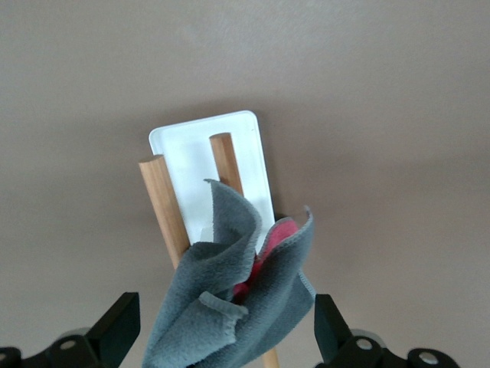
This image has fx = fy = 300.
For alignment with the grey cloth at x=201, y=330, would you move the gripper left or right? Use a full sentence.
Compared with the jaws, the grey cloth at x=201, y=330 is off to the left.
